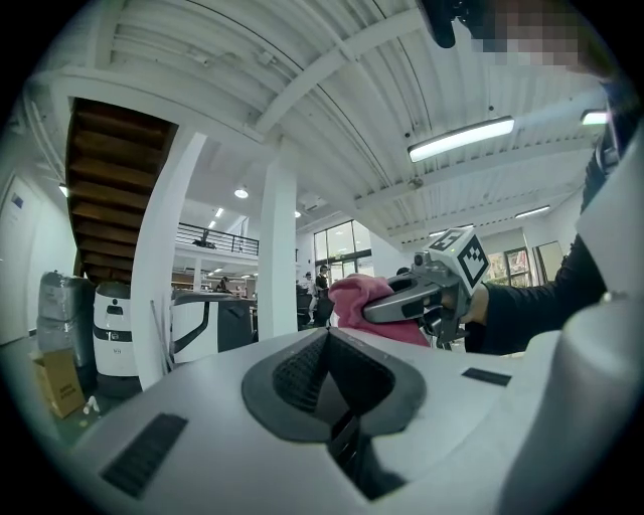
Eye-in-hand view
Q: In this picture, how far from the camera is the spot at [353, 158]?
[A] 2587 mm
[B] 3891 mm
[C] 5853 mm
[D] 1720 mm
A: D
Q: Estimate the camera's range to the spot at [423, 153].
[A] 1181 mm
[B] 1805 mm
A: A
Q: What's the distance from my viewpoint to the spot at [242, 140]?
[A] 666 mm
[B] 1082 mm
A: B
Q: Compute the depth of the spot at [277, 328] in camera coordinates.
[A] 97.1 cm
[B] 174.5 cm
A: A
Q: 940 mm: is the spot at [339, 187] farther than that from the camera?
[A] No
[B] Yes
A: B
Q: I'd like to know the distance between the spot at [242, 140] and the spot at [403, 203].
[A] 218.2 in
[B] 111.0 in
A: B
